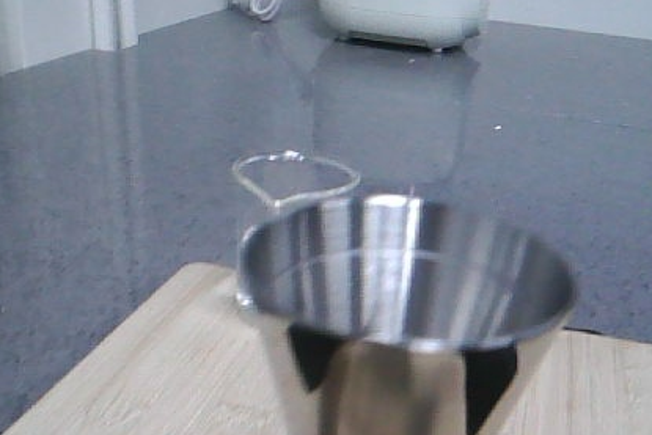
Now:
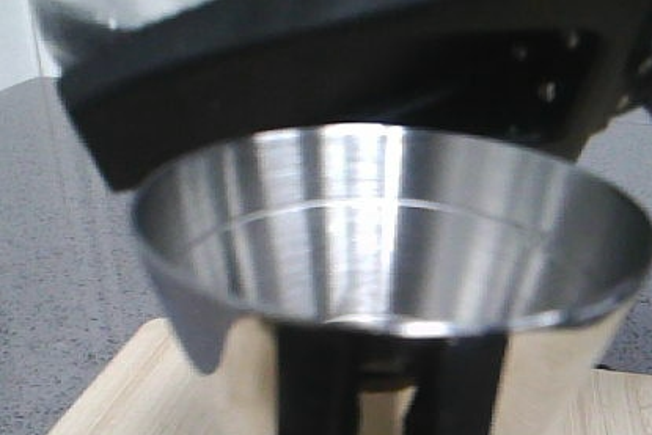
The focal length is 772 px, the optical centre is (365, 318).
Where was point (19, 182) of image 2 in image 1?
[70, 141]
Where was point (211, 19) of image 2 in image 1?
moved
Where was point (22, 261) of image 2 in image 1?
[72, 209]
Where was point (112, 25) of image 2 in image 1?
moved
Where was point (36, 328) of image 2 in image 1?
[84, 267]
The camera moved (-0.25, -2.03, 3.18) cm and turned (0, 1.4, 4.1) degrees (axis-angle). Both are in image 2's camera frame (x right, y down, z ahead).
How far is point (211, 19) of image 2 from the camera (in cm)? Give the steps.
Same point in image 1: it moved, so can't triangulate
Depth by eye ≈ 9.2 cm
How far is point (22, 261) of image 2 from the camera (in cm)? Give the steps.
Same point in image 1: (72, 209)
Lens distortion: small
With the camera's turn undone = (72, 209) rotated by (0, -1.4, -4.1) degrees = (43, 230)
Shift in y = 230 − 261 = -31 px
Pixels from centre = 230 − 318 = -88 px
Depth = (focal length × move down − pixels from centre × move ahead) / shift = (772 × (-2.03) − (-88) × 3.18) / (-31) = (-1567.16 − (-279.84)) / (-31) = -1287.32 / (-31) = 41.5 cm
